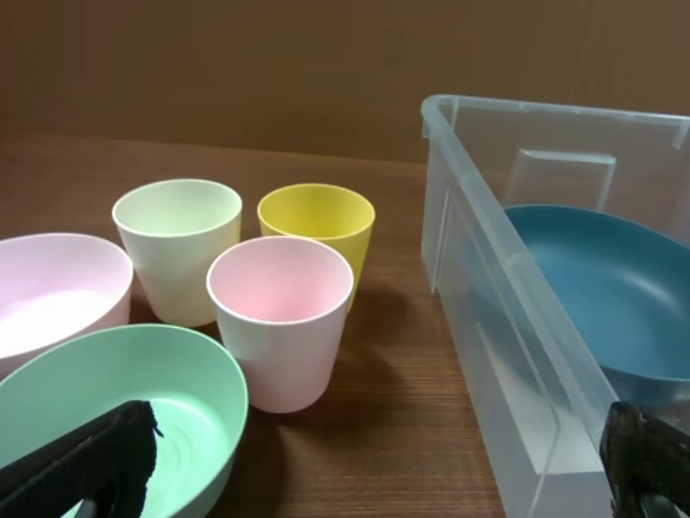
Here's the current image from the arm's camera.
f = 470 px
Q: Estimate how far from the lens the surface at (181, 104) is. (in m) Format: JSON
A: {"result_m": 0.572}
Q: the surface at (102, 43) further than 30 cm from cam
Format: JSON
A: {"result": true}
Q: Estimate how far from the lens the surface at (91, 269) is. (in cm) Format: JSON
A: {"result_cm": 34.1}
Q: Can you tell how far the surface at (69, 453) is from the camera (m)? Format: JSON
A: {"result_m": 0.074}
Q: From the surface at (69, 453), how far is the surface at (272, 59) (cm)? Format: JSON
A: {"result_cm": 53.2}
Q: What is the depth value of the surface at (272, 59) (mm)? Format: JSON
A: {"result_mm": 539}
